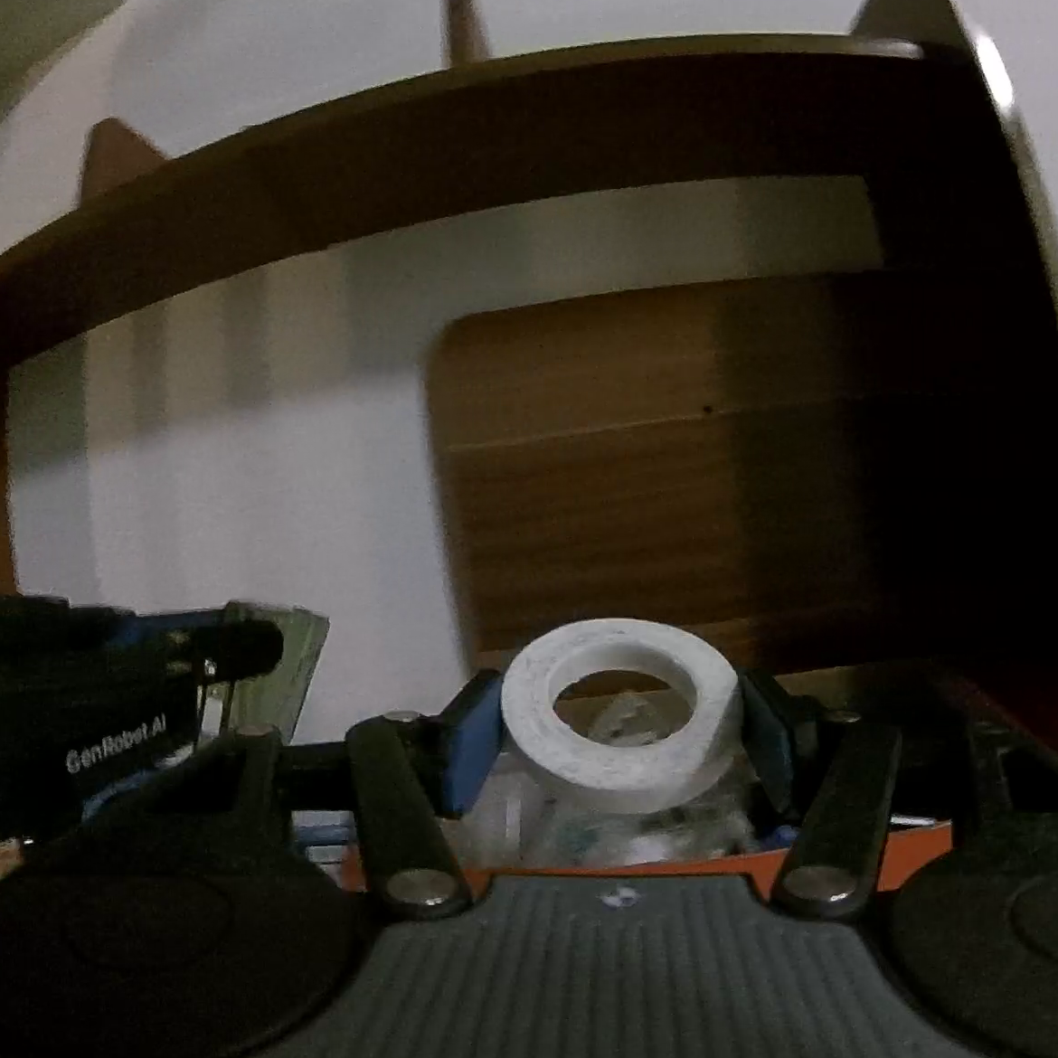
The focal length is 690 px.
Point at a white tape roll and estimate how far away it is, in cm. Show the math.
Pixel: (654, 777)
Opposite edges: (503, 715), (740, 715)
Size in pixels = 740 − 503 = 237 px
True size ≈ 4.5 cm
Distance = focal length × true size ÷ size in pixels = 690 × 4.5 ÷ 237 = 13.1 cm
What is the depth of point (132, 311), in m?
0.419
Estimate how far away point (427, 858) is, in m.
0.062
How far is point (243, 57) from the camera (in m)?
0.404
